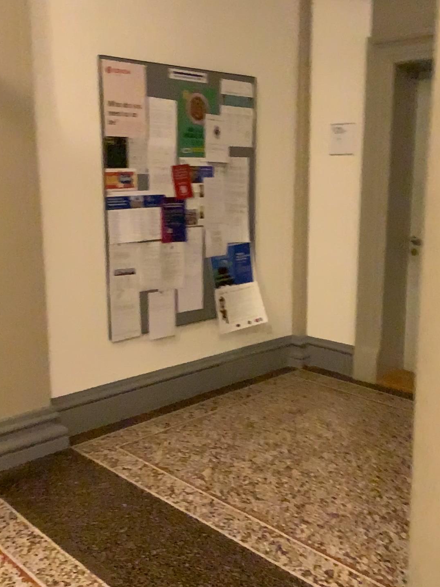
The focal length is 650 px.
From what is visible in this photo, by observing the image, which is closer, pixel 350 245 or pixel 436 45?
pixel 436 45

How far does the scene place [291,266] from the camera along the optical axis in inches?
192

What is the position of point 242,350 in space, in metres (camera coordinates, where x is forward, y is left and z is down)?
(4.66, -0.16, 0.40)

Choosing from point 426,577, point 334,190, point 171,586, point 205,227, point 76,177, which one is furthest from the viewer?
point 334,190

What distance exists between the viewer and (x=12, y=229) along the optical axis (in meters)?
3.35

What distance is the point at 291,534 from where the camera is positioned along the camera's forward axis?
2.70m

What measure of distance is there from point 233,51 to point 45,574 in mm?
3301

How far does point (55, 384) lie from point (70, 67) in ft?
5.68

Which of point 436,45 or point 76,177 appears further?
point 76,177

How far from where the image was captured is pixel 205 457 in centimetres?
341

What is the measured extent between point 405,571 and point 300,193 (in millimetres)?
3547

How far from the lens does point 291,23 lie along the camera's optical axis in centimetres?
459

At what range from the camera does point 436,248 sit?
137cm

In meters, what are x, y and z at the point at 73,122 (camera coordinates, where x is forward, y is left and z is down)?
(3.58, 0.80, -0.93)

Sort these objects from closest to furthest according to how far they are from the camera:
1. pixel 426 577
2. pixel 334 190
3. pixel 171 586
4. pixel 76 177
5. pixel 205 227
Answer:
pixel 426 577, pixel 171 586, pixel 76 177, pixel 205 227, pixel 334 190

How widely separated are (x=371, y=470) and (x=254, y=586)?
1103 millimetres

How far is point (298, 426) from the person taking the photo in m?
3.80

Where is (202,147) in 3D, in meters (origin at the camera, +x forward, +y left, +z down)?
(4.21, 0.11, -0.95)

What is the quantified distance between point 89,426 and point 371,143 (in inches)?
101

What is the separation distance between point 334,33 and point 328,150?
795 millimetres

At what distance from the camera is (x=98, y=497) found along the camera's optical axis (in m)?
3.03

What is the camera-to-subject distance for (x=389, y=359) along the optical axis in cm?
460
